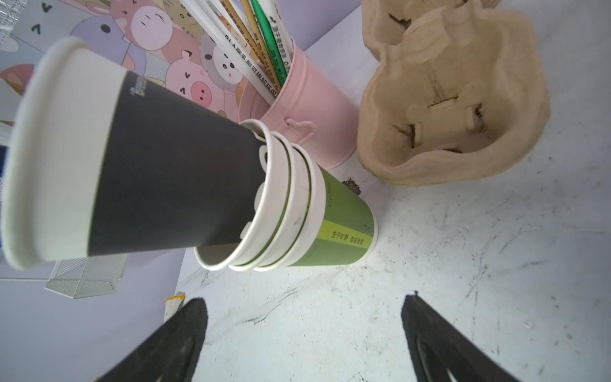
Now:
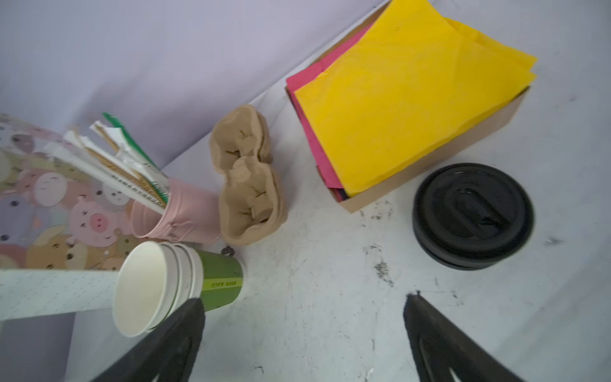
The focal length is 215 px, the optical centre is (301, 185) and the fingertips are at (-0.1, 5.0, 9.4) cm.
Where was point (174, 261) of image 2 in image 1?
[286, 168]
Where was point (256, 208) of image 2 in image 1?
[424, 127]
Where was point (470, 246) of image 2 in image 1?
out of view
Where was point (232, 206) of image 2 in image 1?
[385, 111]
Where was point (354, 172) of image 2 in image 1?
out of view
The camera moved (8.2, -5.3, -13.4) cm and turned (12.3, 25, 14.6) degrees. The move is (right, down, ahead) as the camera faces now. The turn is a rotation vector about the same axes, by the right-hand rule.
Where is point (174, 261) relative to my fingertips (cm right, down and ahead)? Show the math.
Same point in image 1: (286, 168)
Lens distortion: small, but non-square pixels can throw off triangulation
Estimated depth: about 23.2 cm
Right of the camera: about -13.7 cm
Down from the camera: about 7.8 cm
Offset = (right, down, depth) - fingertips = (-13.7, 7.8, 23.2) - (-0.1, 5.0, 9.4) = (-13.6, 2.8, 13.8) cm
Between the fingers? no
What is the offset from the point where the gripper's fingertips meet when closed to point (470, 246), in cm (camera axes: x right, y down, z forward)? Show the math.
Same point in image 1: out of view, so can't triangulate
Estimated depth: about 18.4 cm
Right of the camera: about 14.5 cm
Down from the camera: about 5.0 cm
Offset = (right, down, depth) - fingertips = (14.5, 5.0, 18.4) - (-0.1, 5.0, 9.4) = (14.6, 0.0, 9.0) cm
Between the fingers? no
